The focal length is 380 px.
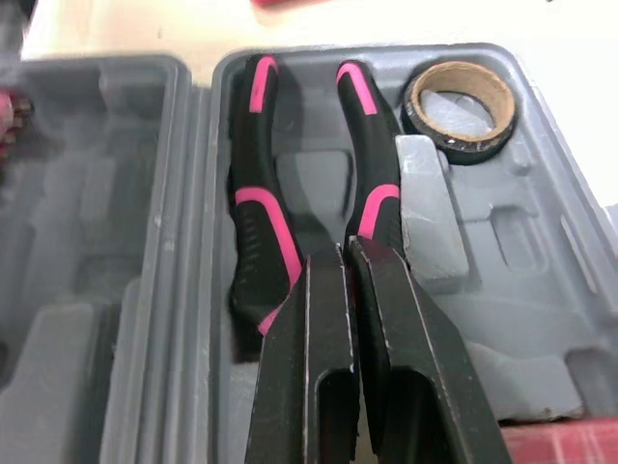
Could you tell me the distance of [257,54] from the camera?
138 millimetres

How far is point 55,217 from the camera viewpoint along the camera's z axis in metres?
0.125

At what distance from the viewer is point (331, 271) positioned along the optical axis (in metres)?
0.077

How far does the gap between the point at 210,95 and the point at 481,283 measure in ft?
0.356

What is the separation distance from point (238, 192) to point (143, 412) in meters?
0.061

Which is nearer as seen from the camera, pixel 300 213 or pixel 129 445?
pixel 129 445

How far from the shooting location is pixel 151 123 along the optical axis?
140mm

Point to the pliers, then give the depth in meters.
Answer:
(253,222), 0.106 meters

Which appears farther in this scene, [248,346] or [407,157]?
[407,157]

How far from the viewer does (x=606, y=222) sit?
11.1 centimetres

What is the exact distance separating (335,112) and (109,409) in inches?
4.63

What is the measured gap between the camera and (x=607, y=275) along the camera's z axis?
0.109 metres

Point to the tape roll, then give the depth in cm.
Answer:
[459, 100], 14.4 cm

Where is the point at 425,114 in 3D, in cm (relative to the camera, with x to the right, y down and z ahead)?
(4.2, -4.3, 13.5)

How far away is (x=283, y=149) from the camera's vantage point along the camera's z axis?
0.134m

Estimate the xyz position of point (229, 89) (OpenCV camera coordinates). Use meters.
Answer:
(-0.028, -0.052, 0.135)

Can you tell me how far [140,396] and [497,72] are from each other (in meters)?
0.161

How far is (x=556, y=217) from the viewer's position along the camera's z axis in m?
0.121

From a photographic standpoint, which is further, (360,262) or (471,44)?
(471,44)
